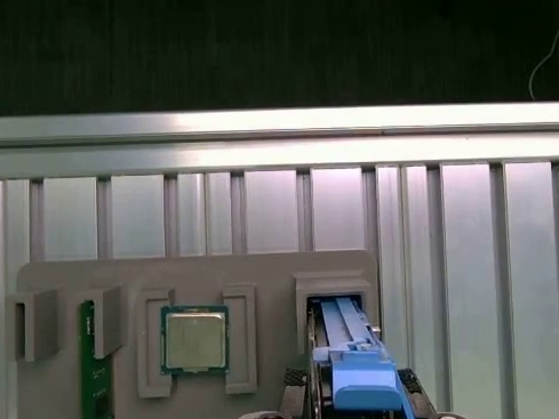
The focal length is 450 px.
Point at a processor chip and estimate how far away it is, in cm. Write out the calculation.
Location: (193, 331)
Edge pixels: (194, 306), (194, 373)
Size in the image = 373 − 306 = 67 px
Actual size ≈ 3.6 cm
Distance from the camera = focal length × actual size / size in the image = 450 × 3.6 / 67 = 24.2 cm
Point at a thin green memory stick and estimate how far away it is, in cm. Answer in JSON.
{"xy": [97, 394], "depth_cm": 24.0}
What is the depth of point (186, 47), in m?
1.086
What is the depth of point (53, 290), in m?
0.248
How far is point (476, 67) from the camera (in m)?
1.119
